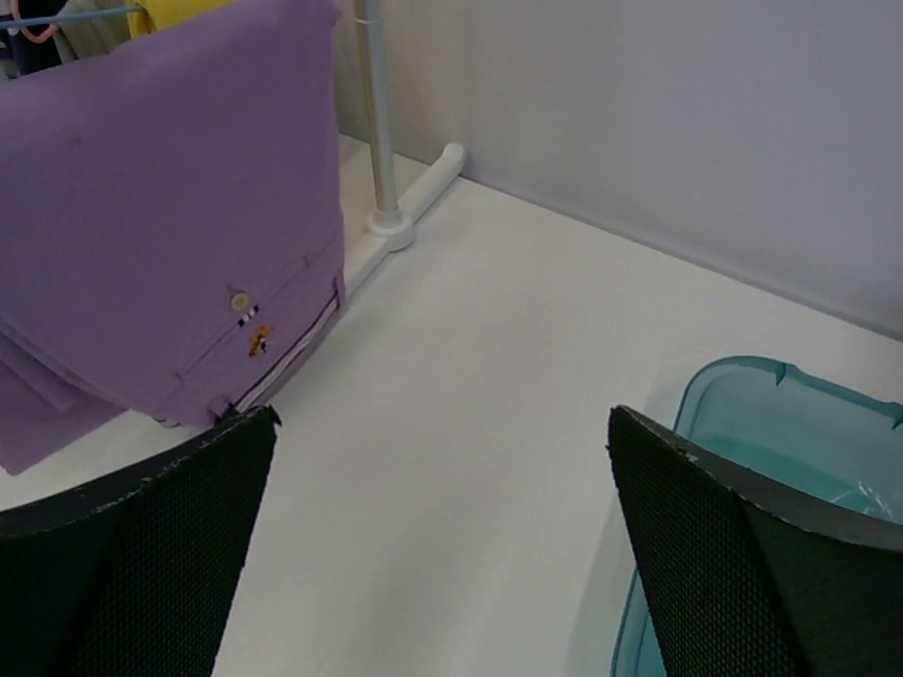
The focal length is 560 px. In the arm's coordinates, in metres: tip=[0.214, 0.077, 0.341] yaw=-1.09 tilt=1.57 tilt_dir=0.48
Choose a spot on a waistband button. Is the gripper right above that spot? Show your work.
Waistband button: at (239, 301)
Going straight down, the gripper lands at: (415, 659)
Offset right in the image: about -0.152 m
Offset up in the image: about 0.228 m
Image right, in the arm's axes = (cos(yaw), sin(yaw)) = (cos(-1.09), sin(-1.09)) = (0.462, -0.887)
Image up, in the arm's axes = (-sin(yaw), cos(yaw)) = (0.887, 0.462)
Move = offset right * image right + offset up * image up = -0.152 * (0.462, -0.887) + 0.228 * (0.887, 0.462) = (0.132, 0.240) m
Target = tip + move = (0.214, 0.077) + (0.132, 0.240) = (0.346, 0.317) m
Length of the move = sqrt(0.132^2 + 0.240^2) = 0.274 m
Lined up (within 0.02 m)? 0.274 >= 0.02, so no
